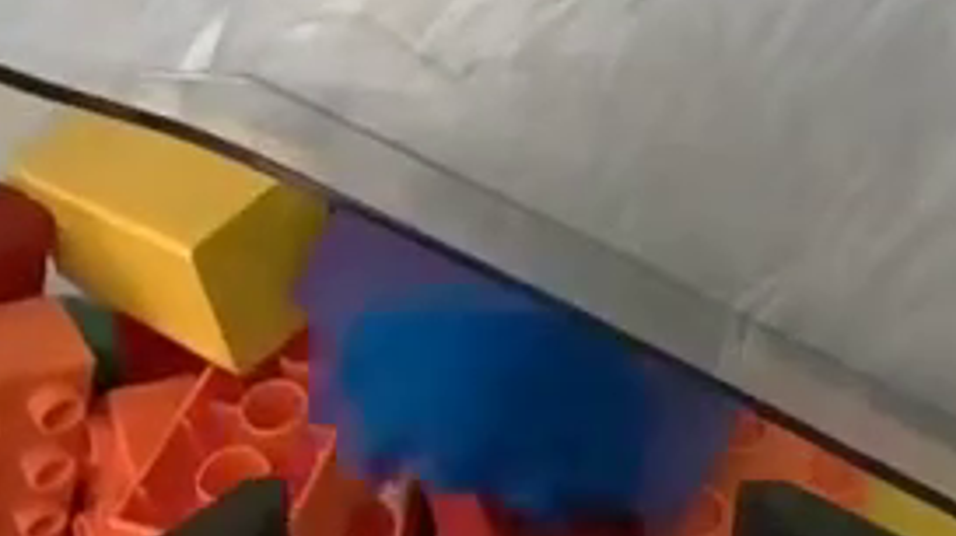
[request] If the robot kept only the right half of the image, would the yellow brick at (190,236) still be visible?
[reply] No
[request] Does moving the yellow brick at (190,236) to the image centre require decreasing its x-coordinate?
[reply] No
